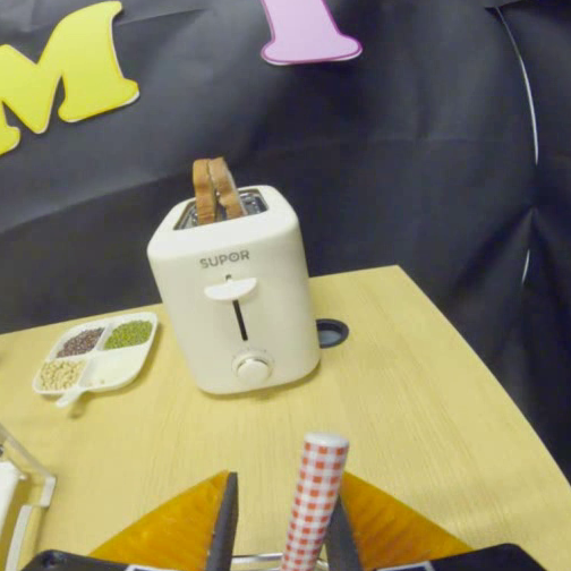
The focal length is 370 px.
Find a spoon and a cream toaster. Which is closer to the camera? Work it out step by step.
Spoon: at (320, 485), depth ~ 8.9 cm
Cream toaster: at (229, 264), depth ~ 25.8 cm
Compare the depths: 8.9 < 25.8
Closer to the camera: spoon
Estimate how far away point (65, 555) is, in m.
0.063
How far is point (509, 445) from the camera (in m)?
0.221
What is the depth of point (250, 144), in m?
0.493
